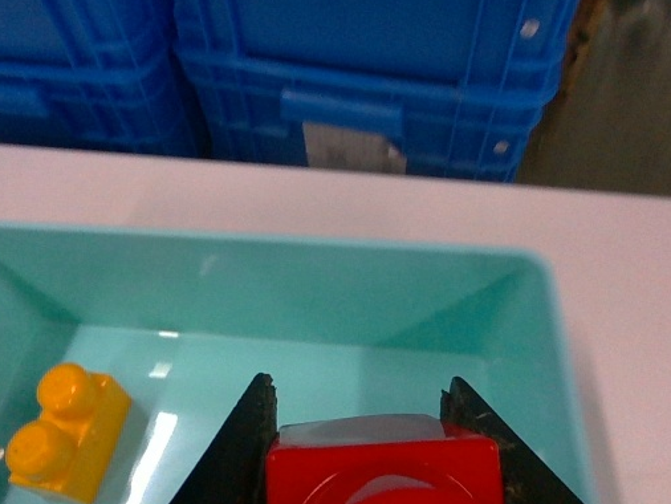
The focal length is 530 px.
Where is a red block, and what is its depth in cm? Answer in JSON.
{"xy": [387, 498], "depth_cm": 6.5}
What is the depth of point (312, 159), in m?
0.515
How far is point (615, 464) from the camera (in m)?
0.289
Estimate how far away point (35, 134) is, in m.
0.530
